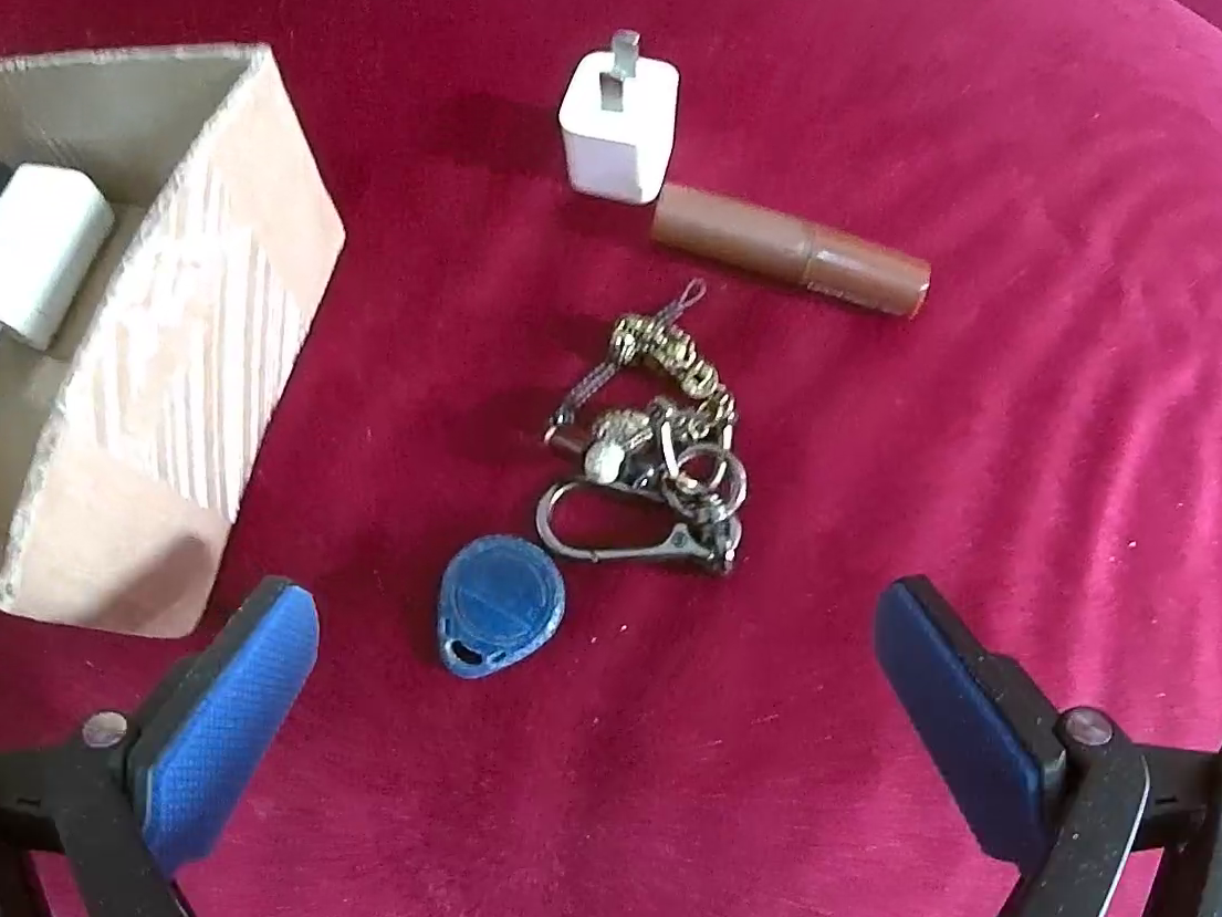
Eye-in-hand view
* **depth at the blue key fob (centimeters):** 13.8
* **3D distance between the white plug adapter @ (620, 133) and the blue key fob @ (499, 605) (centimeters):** 11.3
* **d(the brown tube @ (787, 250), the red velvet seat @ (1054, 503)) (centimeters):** 10.1
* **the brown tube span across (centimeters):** 1.8
